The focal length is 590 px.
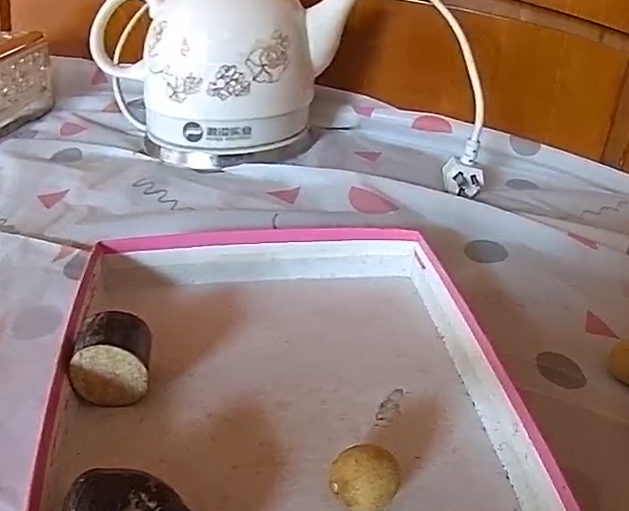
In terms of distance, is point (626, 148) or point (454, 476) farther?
point (626, 148)

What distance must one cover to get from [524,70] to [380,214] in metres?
0.241

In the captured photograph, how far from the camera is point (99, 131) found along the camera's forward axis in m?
0.537

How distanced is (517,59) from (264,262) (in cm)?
34.0

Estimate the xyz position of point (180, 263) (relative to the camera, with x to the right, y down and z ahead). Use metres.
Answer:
(-0.074, 0.003, 0.320)

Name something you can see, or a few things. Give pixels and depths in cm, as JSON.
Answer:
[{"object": "cut dark cylinder", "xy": [110, 358], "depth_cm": 22.7}, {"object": "white kettle", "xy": [230, 68], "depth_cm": 43.4}, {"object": "small pale round fruit", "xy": [364, 480], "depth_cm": 19.0}, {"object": "pink-rimmed tray", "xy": [463, 487], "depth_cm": 21.5}, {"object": "dark lumpy fruit", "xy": [99, 508], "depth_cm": 16.2}]

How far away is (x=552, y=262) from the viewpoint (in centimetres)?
38.2

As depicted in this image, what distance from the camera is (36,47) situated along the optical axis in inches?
21.68

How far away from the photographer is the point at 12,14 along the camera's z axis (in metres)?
0.671

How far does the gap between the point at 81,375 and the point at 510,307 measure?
0.238 meters

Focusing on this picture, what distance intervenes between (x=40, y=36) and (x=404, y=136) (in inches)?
15.73

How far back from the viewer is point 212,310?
0.302 meters

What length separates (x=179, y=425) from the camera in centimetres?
23.2

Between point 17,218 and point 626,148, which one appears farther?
point 626,148

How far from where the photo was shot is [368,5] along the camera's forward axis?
0.533 metres

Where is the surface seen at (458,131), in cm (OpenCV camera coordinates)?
(13.2, -11.9, 52.8)

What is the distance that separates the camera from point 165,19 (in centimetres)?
44.0

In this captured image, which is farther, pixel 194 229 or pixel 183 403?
pixel 194 229
